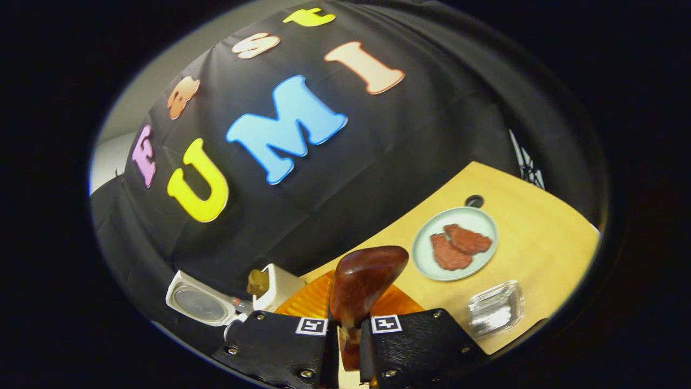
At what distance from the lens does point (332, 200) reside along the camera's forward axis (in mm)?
615

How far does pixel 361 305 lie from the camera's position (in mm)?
69

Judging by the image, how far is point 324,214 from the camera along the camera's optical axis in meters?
0.631

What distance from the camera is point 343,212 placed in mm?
632

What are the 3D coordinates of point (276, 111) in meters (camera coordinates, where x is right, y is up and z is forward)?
(-0.237, 0.337, 0.493)

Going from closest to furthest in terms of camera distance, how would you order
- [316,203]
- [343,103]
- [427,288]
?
[427,288] < [343,103] < [316,203]

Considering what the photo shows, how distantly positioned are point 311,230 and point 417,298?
1.541ft

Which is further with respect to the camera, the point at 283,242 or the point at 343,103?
the point at 283,242

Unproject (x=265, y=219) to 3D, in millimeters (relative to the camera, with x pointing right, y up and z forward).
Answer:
(-312, -91, 620)

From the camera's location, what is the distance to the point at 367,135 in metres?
0.544

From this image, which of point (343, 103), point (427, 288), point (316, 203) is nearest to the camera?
point (427, 288)

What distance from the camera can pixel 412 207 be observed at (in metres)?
0.639

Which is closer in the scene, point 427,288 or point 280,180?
point 427,288

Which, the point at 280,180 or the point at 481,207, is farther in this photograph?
the point at 280,180

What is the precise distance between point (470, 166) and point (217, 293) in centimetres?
95.5

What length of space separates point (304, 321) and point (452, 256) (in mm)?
337

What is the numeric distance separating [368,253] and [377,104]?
0.586 meters

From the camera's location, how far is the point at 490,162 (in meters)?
0.534

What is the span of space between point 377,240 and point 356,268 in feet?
1.602

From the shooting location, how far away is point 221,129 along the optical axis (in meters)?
0.484

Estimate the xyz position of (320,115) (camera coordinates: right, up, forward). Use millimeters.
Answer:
(-85, 307, 514)

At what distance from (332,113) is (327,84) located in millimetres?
129

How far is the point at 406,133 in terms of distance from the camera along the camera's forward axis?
540 mm
